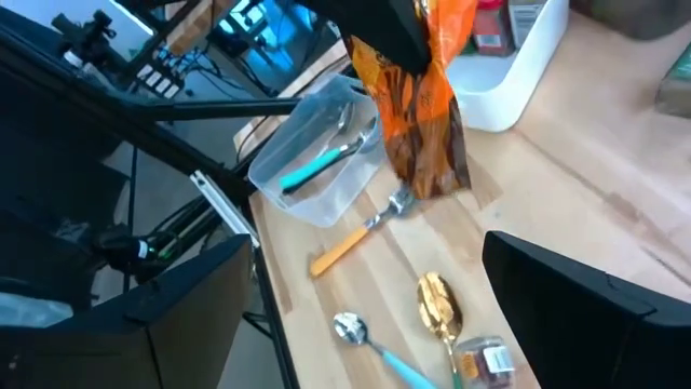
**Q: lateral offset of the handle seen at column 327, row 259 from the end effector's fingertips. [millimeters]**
left by 31

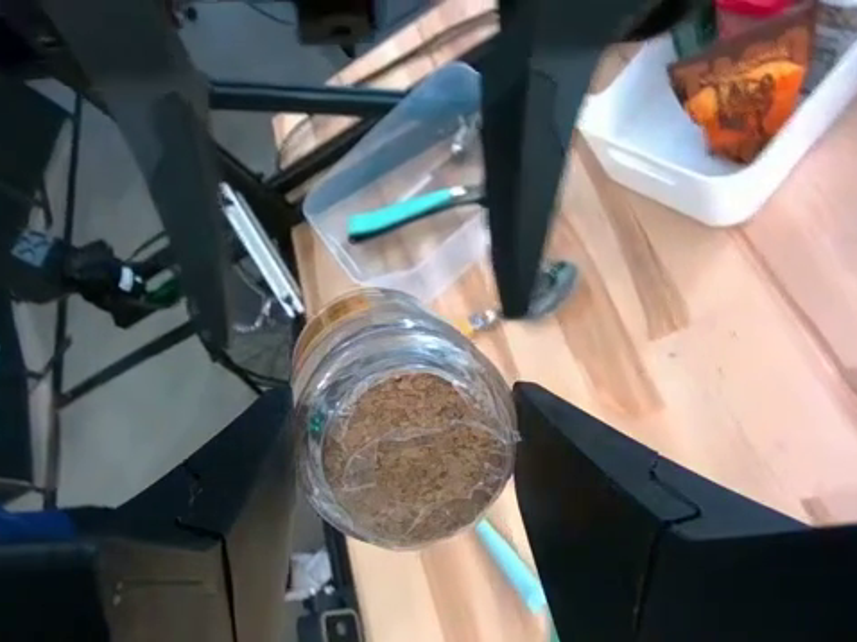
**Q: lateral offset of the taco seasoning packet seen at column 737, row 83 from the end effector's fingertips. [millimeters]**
right by 230

